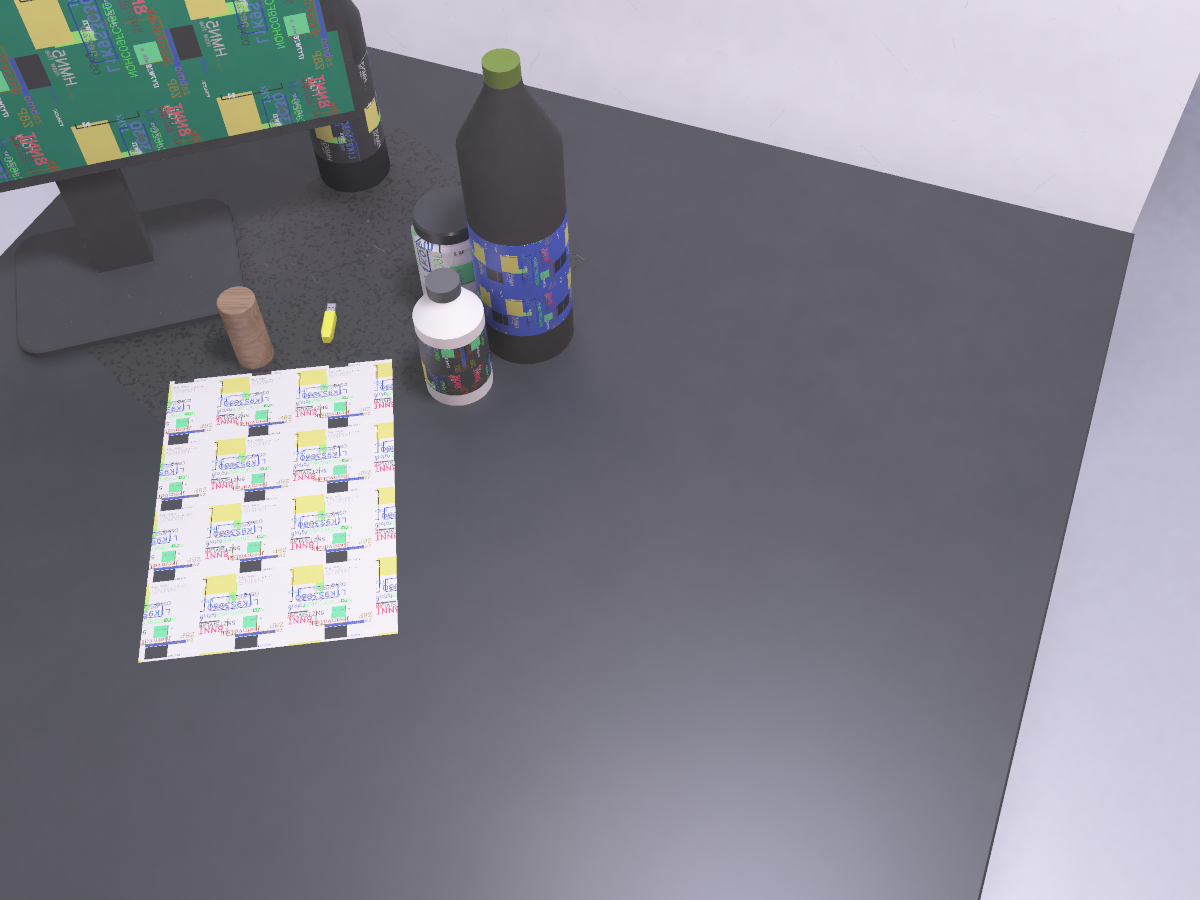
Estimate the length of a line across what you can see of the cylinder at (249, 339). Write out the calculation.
True size ≈ 8.2 cm
Edges: (231, 288), (260, 367)
Size in the image = √((260 − 231)² + (367 − 288)²) = 84 px
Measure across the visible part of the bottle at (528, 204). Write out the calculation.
True size ≈ 8.5 cm
Edges: (465, 209), (565, 202)
Size in the image = √((565 − 465)² + (209 − 202)²) = 100 px
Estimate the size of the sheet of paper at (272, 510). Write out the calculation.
True size ≈ 21.0 cm
Edges: (155, 513), (394, 508)
Size in the image = √((394 − 155)² + (513 − 508)²) = 239 px
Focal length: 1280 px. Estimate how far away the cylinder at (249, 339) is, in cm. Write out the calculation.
Depth = focal length × true size ÷ size in the image = 1280 × 8.2 ÷ 84 = 125.0 cm
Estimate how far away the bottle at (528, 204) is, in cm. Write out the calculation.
Depth = focal length × true size ÷ size in the image = 1280 × 8.5 ÷ 100 = 108.8 cm
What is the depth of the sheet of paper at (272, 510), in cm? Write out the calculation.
Depth = focal length × true size ÷ size in the image = 1280 × 21.0 ÷ 239 = 112.5 cm
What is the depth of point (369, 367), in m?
1.214
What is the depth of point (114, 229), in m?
1.249
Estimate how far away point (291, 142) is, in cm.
141.2
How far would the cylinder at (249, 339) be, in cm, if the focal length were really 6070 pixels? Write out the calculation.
Depth = focal length × true size ÷ size in the image = 6070 × 8.2 ÷ 84 = 592.5 cm
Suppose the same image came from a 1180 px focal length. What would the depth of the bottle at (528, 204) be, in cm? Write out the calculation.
Depth = focal length × true size ÷ size in the image = 1180 × 8.5 ÷ 100 = 100.3 cm
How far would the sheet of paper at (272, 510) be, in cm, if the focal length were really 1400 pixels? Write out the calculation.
Depth = focal length × true size ÷ size in the image = 1400 × 21.0 ÷ 239 = 123.0 cm
